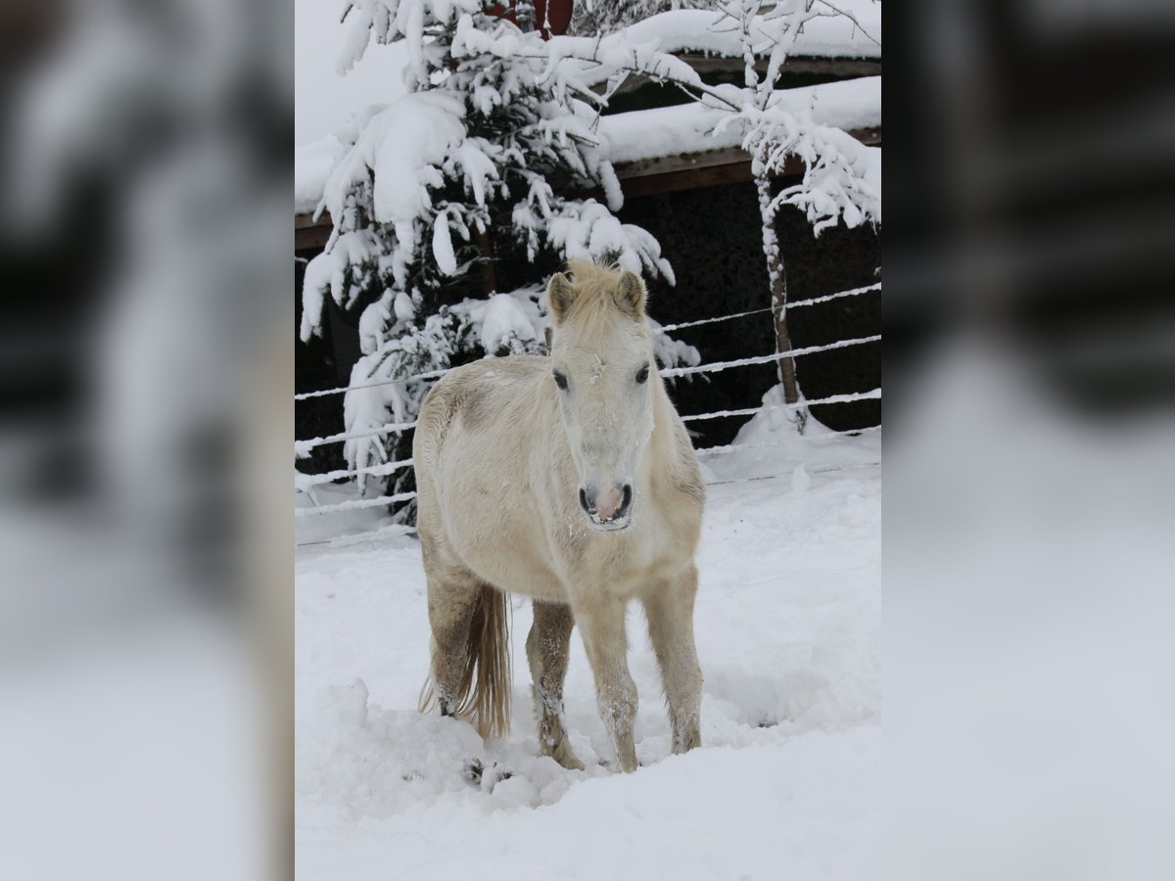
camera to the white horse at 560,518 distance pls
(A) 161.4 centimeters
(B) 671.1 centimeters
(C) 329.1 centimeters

C

